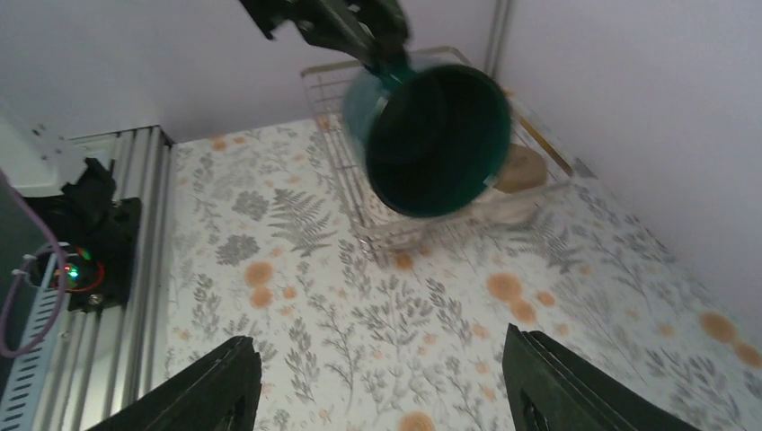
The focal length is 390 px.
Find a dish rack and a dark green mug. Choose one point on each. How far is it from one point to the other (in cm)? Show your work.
Dish rack: at (405, 233), depth ≈ 51.3 cm
Dark green mug: at (427, 109), depth ≈ 25.7 cm
Difference across the image ≈ 9.2 cm
Depth difference = 51.3 - 25.7 = 25.6 cm
Total distance = √(difference across the image² + depth difference²) = √(9.2² + 25.6²) = 27.2 cm
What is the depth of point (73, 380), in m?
0.445
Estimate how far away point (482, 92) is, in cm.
21.7
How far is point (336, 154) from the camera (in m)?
0.711
